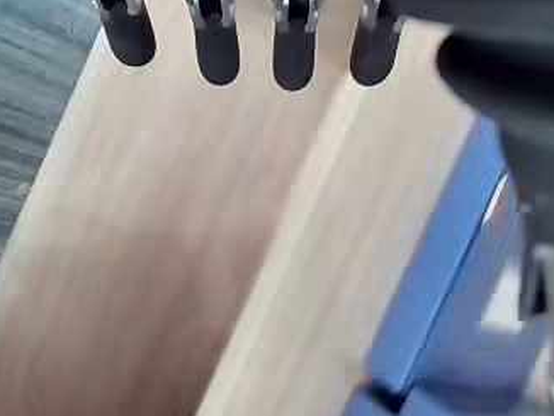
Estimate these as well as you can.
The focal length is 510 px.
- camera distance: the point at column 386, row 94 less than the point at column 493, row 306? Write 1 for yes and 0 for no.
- 1
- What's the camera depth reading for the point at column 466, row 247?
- 381 mm
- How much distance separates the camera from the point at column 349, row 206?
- 330 mm
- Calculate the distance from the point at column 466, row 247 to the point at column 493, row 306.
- 67 mm
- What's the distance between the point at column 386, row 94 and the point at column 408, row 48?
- 31 mm
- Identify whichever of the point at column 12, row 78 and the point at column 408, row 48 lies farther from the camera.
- The point at column 12, row 78
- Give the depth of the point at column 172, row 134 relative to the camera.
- 671 mm
